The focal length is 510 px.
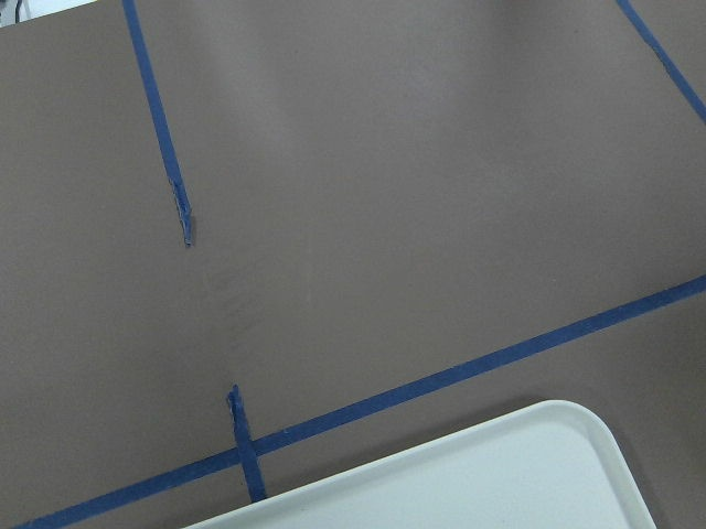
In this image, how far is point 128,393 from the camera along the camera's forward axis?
32.9 cm

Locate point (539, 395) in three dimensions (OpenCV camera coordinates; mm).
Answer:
(118, 81, 325)

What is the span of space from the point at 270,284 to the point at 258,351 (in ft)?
0.151

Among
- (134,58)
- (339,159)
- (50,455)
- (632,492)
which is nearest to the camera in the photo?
(632,492)

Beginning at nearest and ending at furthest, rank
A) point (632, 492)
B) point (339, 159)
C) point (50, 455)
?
point (632, 492)
point (50, 455)
point (339, 159)

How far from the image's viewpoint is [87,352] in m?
0.340

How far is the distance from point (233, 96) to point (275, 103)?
3.4 centimetres

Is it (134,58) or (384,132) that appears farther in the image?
(134,58)

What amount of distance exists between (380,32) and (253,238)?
0.208m

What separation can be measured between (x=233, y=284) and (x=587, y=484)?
0.256 metres

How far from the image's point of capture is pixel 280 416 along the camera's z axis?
32.3 centimetres

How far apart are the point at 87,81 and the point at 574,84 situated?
15.37 inches

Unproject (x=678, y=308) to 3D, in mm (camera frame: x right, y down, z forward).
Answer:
(217, 27, 342)

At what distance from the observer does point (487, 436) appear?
12.33 inches

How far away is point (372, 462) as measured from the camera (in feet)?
0.997

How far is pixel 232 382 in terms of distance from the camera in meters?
0.331

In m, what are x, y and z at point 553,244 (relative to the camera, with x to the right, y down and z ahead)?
(0.140, -0.016, 0.359)

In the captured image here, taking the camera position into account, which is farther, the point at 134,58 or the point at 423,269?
the point at 134,58

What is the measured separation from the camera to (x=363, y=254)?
36.0 centimetres

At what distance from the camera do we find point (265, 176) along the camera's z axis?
382mm

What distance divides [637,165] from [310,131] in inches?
9.65

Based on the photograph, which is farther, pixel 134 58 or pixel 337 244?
pixel 134 58

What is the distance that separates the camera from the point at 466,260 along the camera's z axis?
357 mm
